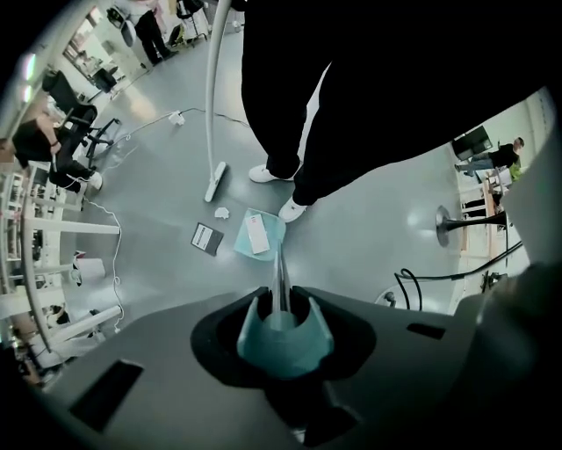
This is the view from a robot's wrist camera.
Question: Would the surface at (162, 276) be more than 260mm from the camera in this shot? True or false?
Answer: True

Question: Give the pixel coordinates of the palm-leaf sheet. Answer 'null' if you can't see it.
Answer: null

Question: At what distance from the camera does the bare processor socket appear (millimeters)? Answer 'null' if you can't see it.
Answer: null

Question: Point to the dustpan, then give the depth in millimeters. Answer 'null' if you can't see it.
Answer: (241, 246), 707mm

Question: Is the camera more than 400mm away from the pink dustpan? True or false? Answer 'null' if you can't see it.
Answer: null

